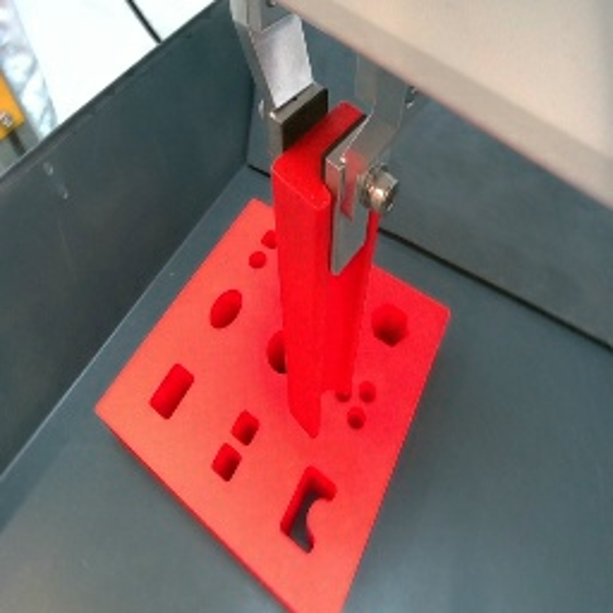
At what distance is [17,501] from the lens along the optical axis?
32.9 centimetres

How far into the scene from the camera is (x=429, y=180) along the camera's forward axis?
0.422 m

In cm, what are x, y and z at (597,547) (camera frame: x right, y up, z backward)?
(23.8, -14.5, -29.7)

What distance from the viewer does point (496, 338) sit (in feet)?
1.264

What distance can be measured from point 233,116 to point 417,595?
1.478ft

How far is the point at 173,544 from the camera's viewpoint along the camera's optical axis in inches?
12.16

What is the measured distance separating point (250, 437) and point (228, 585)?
0.289 feet

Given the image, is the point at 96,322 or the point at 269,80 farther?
the point at 96,322

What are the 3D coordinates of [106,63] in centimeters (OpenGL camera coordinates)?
(-23.0, 21.8, -44.1)

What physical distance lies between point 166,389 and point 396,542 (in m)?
0.218

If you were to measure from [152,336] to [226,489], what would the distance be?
132 mm

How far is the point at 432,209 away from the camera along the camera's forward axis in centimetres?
42.4

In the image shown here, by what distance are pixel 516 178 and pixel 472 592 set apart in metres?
0.299

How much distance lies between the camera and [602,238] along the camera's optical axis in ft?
1.185

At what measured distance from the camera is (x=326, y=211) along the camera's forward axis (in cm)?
12.2

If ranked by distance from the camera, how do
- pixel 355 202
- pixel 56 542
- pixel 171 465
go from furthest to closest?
pixel 56 542, pixel 171 465, pixel 355 202

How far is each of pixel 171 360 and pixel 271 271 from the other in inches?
4.48

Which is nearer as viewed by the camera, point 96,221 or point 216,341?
point 216,341

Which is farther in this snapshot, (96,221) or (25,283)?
(96,221)

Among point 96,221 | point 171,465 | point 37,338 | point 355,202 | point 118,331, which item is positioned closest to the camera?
point 355,202

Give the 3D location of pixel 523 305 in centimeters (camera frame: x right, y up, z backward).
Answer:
(24.2, 0.1, -40.2)

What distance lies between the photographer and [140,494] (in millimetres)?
328

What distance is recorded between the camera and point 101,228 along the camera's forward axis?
377 millimetres
